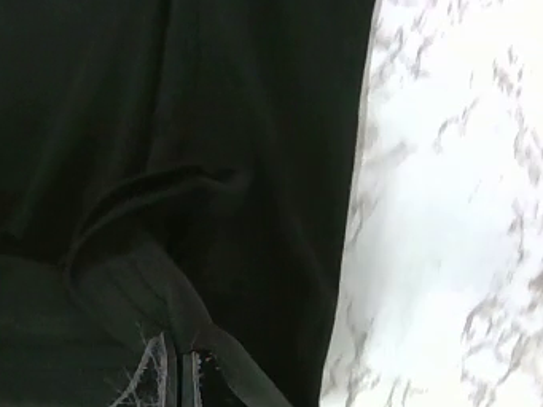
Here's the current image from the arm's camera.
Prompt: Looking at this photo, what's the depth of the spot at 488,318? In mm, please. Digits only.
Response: 267

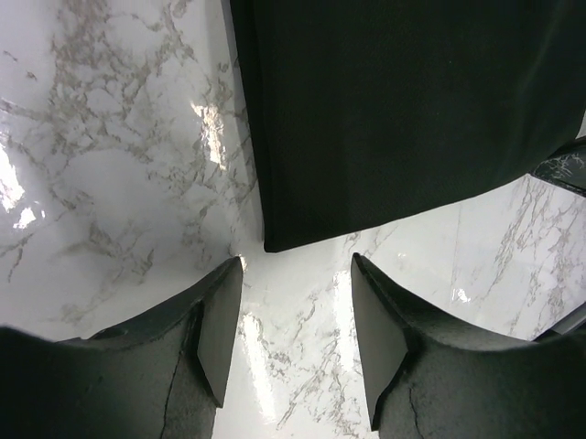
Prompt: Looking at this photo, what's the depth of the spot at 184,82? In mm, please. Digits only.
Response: 119

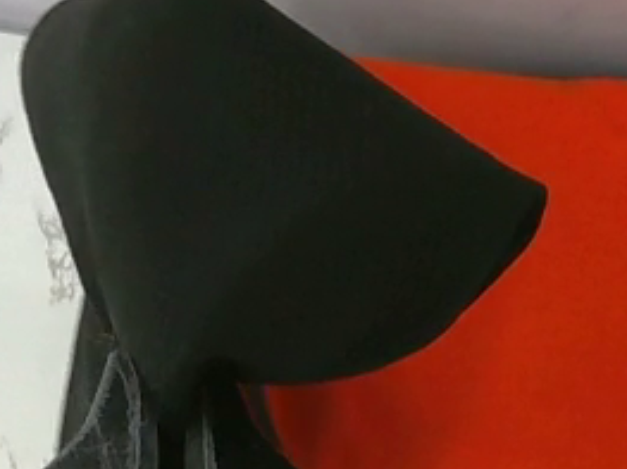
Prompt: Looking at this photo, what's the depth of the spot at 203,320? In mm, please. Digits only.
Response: 133

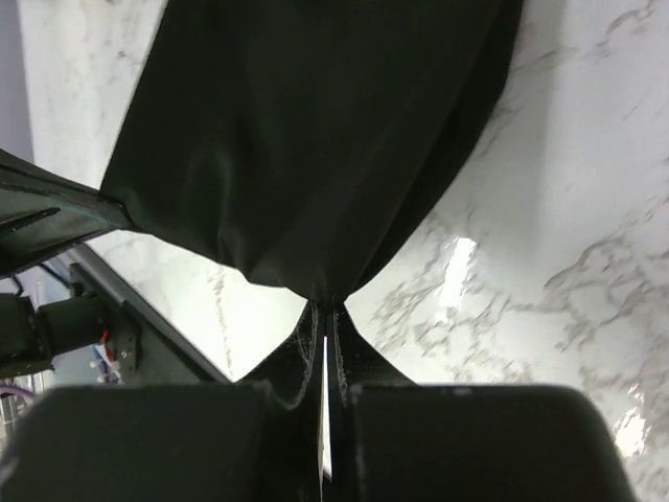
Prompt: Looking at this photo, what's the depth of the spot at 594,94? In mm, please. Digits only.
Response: 147

